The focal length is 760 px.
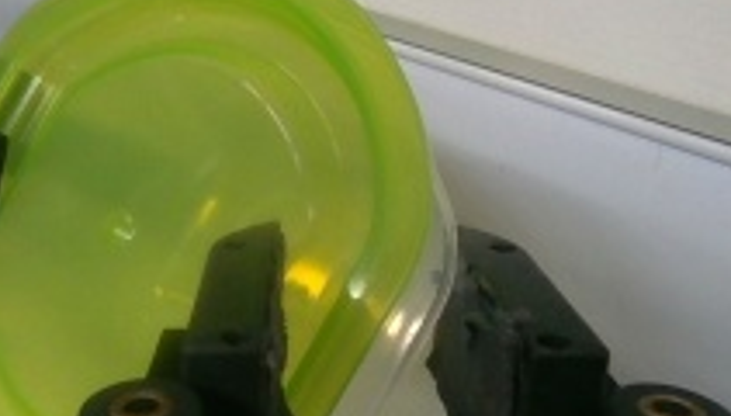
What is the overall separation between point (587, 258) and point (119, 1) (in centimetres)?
11.4

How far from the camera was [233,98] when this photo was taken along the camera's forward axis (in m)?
0.14

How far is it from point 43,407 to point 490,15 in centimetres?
14.7

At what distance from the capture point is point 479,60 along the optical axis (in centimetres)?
20.7

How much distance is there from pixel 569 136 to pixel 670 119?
23 mm

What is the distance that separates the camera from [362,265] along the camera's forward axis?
3.97 inches

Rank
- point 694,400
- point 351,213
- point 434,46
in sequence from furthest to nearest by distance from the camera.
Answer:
1. point 434,46
2. point 351,213
3. point 694,400

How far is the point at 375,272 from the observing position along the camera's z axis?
9.7cm

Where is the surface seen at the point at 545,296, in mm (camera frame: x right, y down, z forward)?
(20, 10, 88)

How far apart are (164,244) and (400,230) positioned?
5.6cm

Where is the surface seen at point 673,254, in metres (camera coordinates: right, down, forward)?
(0.067, 0.011, 0.173)

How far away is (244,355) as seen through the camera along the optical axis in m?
0.07

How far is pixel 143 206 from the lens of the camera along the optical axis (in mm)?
139

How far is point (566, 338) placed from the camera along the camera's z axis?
0.08 m

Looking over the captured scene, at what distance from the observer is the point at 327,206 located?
0.390ft

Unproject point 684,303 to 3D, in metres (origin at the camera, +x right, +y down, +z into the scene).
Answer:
(0.067, 0.020, 0.166)

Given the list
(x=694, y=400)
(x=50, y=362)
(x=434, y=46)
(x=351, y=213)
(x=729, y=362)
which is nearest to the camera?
(x=694, y=400)

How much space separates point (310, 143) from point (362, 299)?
3.8cm

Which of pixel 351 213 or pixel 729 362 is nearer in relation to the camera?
pixel 351 213

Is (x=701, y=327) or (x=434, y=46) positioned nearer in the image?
(x=701, y=327)

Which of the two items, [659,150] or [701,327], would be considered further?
[659,150]

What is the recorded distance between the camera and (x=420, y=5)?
21.4cm

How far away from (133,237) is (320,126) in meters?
0.04
